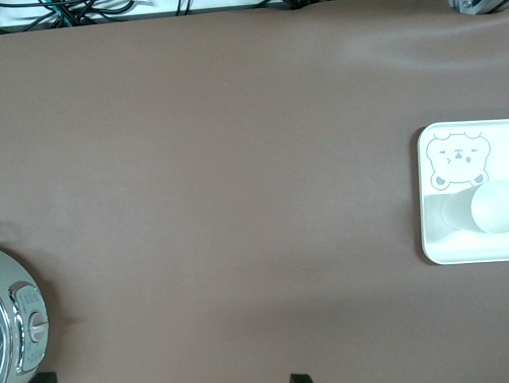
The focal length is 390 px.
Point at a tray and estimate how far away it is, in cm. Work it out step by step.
Position in the image: (464, 248)
Endpoints: (467, 121), (473, 262)
Span in the image = √((473 − 467)² + (262 − 121)²) = 141 px
True span ≈ 22.3 cm
Depth = focal length × true span ÷ span in the image = 390 × 22.3 ÷ 141 = 61.7 cm
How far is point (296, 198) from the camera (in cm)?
61.6
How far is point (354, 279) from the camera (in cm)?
61.9
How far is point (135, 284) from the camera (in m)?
0.613
